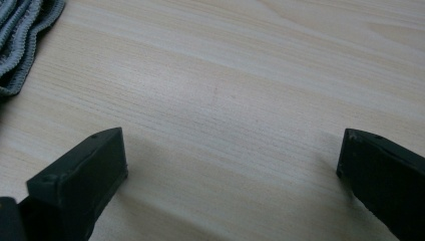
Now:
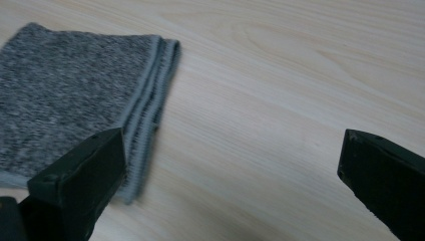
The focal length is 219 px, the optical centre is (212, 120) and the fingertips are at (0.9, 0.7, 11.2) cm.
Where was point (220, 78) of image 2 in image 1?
[112, 29]
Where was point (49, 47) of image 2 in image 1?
out of view
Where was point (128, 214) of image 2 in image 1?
out of view
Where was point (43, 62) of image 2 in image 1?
out of view
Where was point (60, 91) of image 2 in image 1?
out of view
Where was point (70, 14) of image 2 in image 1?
out of view
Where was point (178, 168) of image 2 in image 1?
[37, 145]
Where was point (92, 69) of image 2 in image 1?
out of view
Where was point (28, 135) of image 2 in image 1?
out of view
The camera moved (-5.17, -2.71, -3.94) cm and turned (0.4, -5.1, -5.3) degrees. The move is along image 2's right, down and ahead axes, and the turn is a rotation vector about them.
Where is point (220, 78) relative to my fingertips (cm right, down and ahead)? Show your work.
In image 1: (112, 29)
Lens distortion: small
Corrected for the turn = (112, 29) rotated by (-0.4, 5.1, 5.3) degrees = (143, 26)
Disparity in x = 143 - 220 = -77 px
Pixels from centre = 143 - 212 = -69 px
Depth = (focal length · move right - pixels from centre · move ahead) / disparity = (219 · (-5.17) - (-69) · (-3.94)) / (-77) = (-1132.23 - 271.86) / (-77) = -1404.09 / (-77) = 18.2 cm
Right of the camera = (x - centre x) · depth / focal length = (220 - 212) · 18.2 / 219 = 0.7 cm
Down from the camera = (y - centre y) · depth / focal length = (78 - 120) · 18.2 / 219 = -3.5 cm
Offset = (right, down, depth) - fingertips = (0.7, -3.5, 18.2) - (0.9, 0.7, 11.2) = (-0.2, -4.2, 7.0) cm
Would closing now pinch that exact spot? no
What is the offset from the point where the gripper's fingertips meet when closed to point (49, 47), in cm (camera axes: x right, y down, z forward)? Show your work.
In image 1: out of view, so can't triangulate
Depth by eye ≈ 19.0 cm
Right of the camera ≈ -14.3 cm
Down from the camera ≈ -6.4 cm
Offset = (right, down, depth) - fingertips = (-14.3, -6.4, 19.0) - (0.9, 0.7, 11.2) = (-15.2, -7.1, 7.8) cm
Would closing now pinch that exact spot? no
